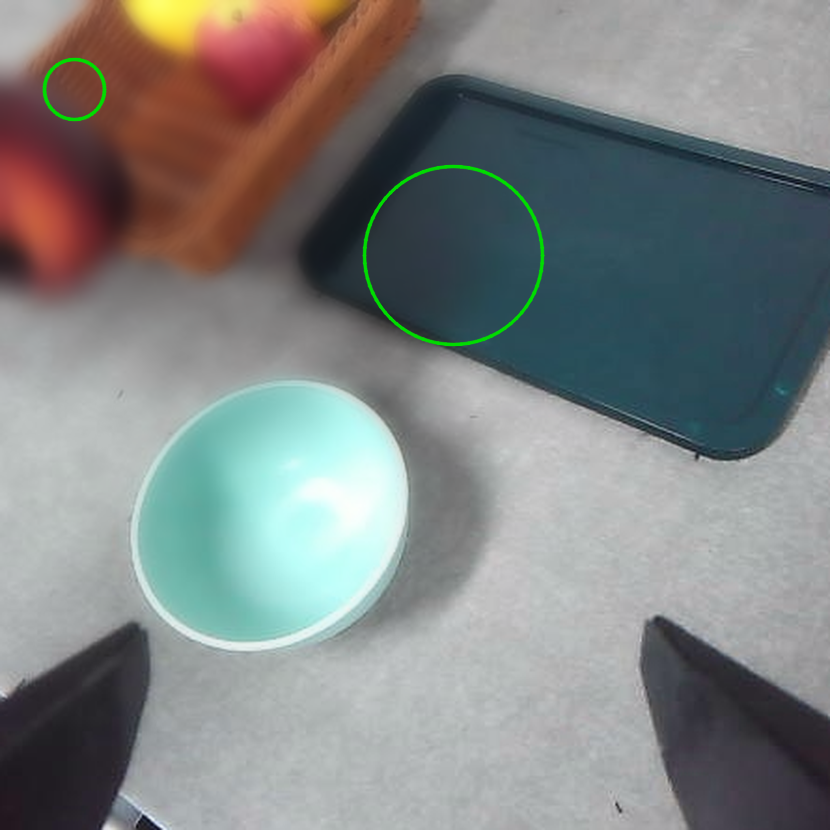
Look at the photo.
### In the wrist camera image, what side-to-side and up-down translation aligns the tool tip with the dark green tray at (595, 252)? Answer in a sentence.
10.3 cm to the right and 0.8 cm up should do it.

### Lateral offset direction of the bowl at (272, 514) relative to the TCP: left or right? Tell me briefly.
Left.

